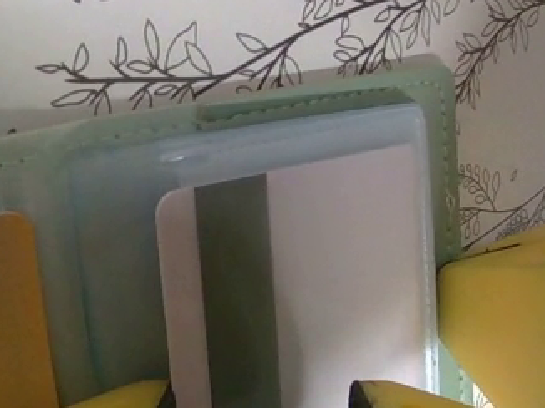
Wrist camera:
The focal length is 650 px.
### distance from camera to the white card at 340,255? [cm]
11 cm

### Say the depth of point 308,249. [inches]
4 in

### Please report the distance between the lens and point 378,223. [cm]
12 cm

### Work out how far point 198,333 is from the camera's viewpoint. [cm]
10 cm

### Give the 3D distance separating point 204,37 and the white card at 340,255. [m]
0.04 m

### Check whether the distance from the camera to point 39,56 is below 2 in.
no

